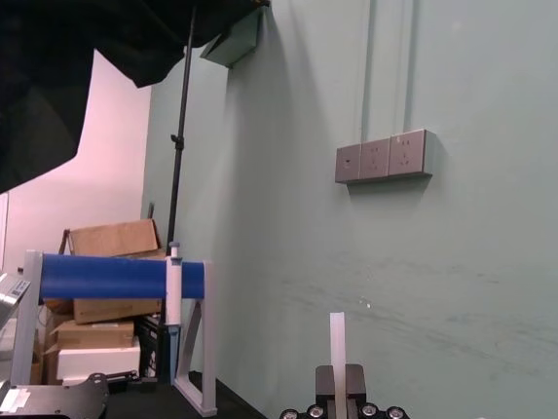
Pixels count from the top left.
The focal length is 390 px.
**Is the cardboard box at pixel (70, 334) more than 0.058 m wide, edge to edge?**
yes

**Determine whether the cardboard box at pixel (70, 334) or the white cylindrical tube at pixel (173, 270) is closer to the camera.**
white cylindrical tube

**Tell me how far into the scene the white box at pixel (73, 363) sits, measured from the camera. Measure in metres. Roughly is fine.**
1.60

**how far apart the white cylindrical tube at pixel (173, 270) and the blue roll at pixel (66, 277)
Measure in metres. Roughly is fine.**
0.16

